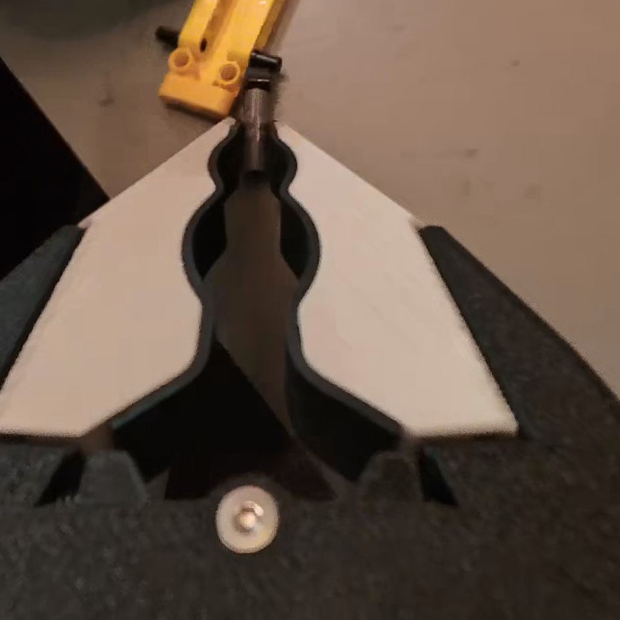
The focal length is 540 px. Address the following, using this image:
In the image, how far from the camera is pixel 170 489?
0.501 feet

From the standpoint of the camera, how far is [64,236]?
8.9 centimetres

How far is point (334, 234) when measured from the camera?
9.5 centimetres

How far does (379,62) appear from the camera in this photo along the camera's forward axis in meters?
0.145

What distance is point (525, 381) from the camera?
0.253ft

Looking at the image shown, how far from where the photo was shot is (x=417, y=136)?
143mm

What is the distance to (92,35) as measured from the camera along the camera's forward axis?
15.6 centimetres

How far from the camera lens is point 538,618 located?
0.056 meters
